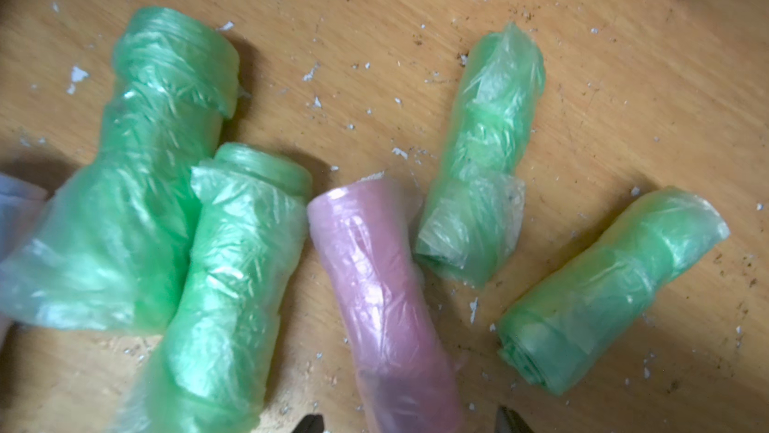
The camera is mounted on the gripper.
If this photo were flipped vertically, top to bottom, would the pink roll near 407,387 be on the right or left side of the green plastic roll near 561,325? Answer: Left
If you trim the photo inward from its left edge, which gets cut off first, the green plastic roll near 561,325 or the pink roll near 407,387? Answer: The pink roll
